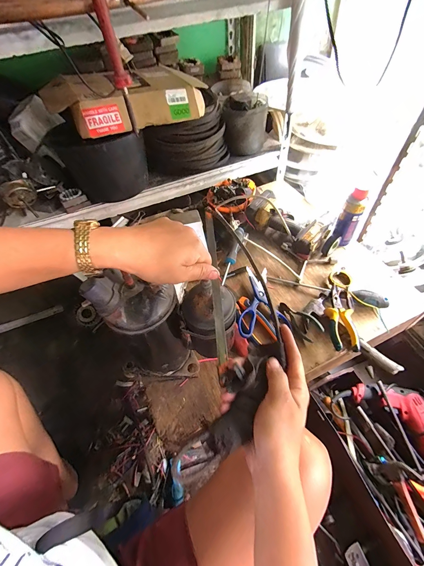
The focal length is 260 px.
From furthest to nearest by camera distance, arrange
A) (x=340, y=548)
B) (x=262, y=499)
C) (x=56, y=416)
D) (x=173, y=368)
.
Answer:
(x=56, y=416) → (x=340, y=548) → (x=173, y=368) → (x=262, y=499)

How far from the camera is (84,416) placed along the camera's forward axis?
2.625ft

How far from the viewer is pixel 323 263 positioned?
2.212 ft

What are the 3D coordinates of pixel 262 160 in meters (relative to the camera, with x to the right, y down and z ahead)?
(0.169, -0.406, 0.859)

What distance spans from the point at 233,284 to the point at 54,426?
69.9 centimetres

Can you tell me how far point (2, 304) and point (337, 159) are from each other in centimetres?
129.1

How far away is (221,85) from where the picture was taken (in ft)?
3.019

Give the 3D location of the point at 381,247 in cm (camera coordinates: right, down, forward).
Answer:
(53.6, -11.2, 81.5)

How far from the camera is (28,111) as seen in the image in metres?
0.667

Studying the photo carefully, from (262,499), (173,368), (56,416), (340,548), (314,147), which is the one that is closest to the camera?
(262,499)

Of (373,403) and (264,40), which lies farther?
(264,40)

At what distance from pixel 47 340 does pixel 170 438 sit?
28.11 inches

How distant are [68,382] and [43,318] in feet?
0.919

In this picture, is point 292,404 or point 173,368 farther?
point 173,368

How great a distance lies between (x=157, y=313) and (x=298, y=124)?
2.900ft

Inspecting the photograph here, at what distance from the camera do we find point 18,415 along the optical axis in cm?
51.4

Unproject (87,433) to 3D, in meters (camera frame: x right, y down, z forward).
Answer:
(-0.372, 0.448, 0.771)

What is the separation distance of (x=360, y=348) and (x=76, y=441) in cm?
80.8

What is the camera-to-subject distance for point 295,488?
22.4cm

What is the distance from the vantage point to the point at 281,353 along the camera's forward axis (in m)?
0.312

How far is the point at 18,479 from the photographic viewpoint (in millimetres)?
448

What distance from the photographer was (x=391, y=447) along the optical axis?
0.615 m

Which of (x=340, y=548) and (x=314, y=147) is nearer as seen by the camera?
(x=340, y=548)
